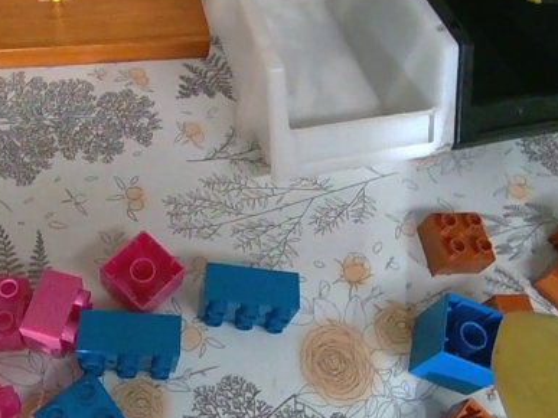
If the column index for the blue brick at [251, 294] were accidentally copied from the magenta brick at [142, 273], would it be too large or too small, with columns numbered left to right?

Too small

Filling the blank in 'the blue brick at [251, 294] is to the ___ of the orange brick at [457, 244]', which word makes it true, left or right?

Left

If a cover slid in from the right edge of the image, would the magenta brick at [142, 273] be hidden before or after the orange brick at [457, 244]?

After

